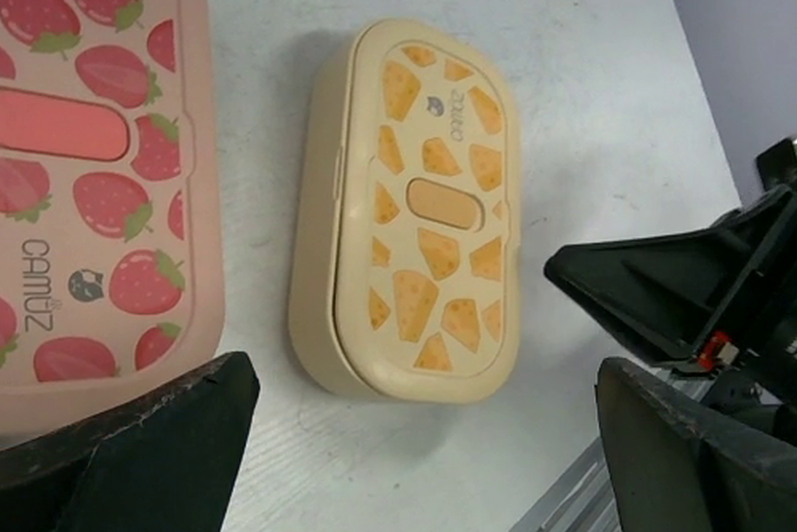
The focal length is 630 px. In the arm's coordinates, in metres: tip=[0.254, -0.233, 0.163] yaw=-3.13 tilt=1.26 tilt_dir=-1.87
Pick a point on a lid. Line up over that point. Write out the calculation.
Lid: at (430, 218)
Spot straight below the gripper: (183, 407)
Gap right in the picture ~ 0.083 m
Gap up in the picture ~ 0.089 m
Picture right, in the arm's axes = (cos(yaw), sin(yaw)) = (cos(-3.13), sin(-3.13)) = (-1.000, -0.012)
Picture up, in the arm's axes = (-sin(yaw), cos(yaw)) = (0.012, -1.000)
Move = gap right * picture right + gap up * picture up = 0.083 * (-1.000, -0.012) + 0.089 * (0.012, -1.000) = (-0.082, -0.090) m
Target = tip + move = (0.254, -0.233) + (-0.082, -0.090) = (0.172, -0.323) m
Length of the move = sqrt((-0.082)**2 + (-0.090)**2) = 0.122 m
Lined up before moving (within 0.02 m)? 0.122 >= 0.02, so no
